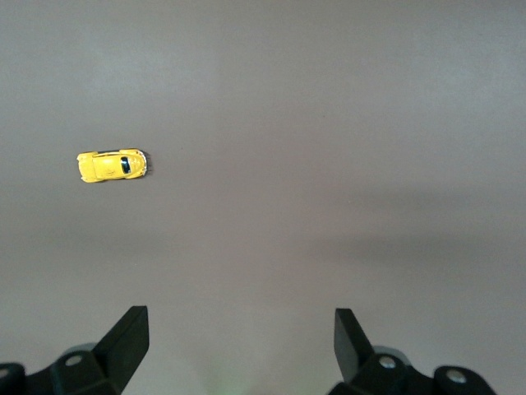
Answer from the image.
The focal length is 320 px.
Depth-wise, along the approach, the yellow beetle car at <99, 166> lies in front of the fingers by 0.33m.
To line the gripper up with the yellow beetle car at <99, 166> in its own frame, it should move 0.24m left and 0.07m up.
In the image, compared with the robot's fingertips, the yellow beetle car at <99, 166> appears higher.
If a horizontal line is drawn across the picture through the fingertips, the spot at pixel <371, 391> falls below it.
